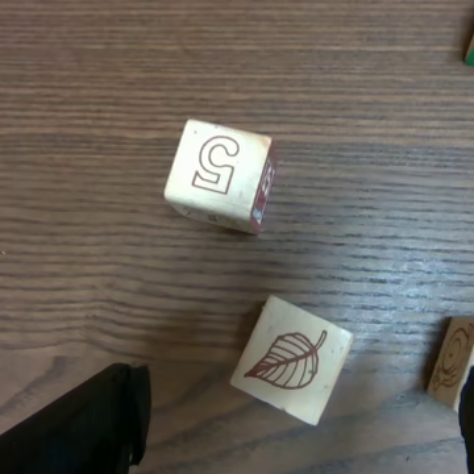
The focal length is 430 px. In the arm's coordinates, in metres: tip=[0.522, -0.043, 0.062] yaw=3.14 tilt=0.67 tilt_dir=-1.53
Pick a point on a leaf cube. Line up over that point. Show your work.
Leaf cube: pixel (291, 358)
Where the gripper would land: (291, 373)
Offset right in the image ≈ 0.000 m
Offset up in the image ≈ 0.004 m
Image right, in the arm's axes = (cos(yaw), sin(yaw)) = (cos(3.14), sin(3.14)) = (-1.000, 0.002)
Image up, in the arm's axes = (-sin(yaw), cos(yaw)) = (-0.002, -1.000)
Move = offset right · image right + offset up · image up = 0.000 · (-1.000, 0.002) + 0.004 · (-0.002, -1.000) = (0.000, -0.004) m
New position = tip + move = (0.522, -0.043) + (0.000, -0.004) = (0.522, -0.047) m
Distance to move = √(0.000² + (-0.004)²) = 0.004 m
Lined up to begin with (within 0.02 m)? 0.004 < 0.02, so yes
